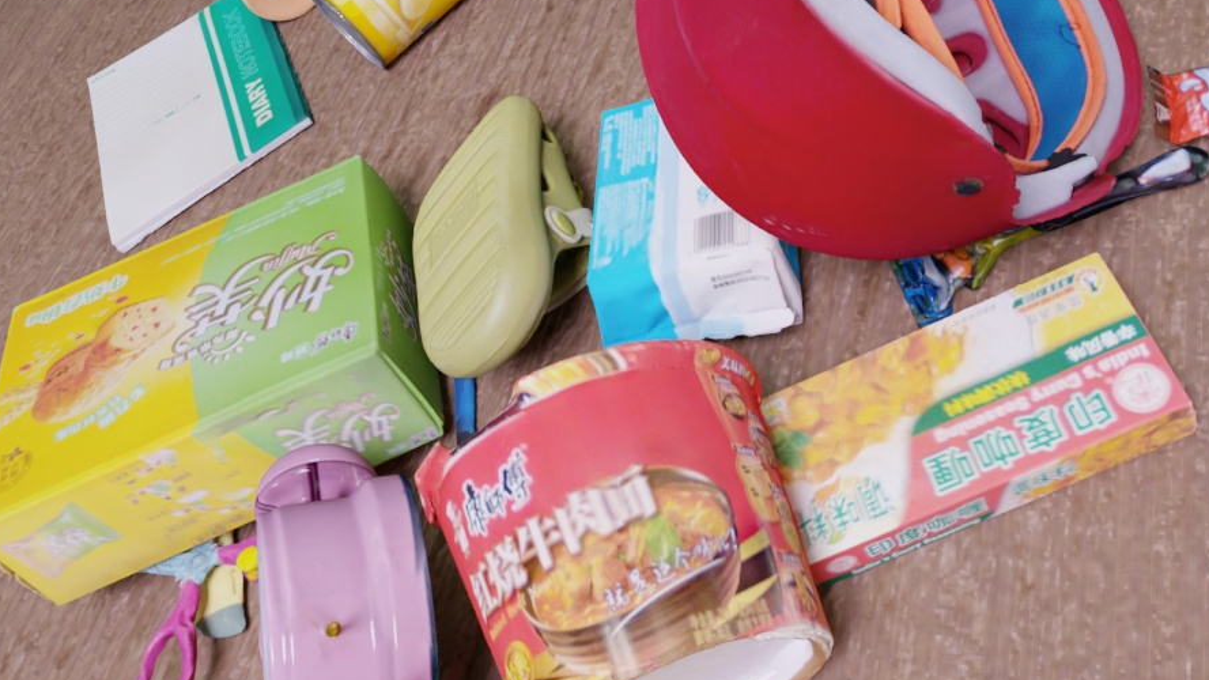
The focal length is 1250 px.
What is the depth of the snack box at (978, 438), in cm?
49.2
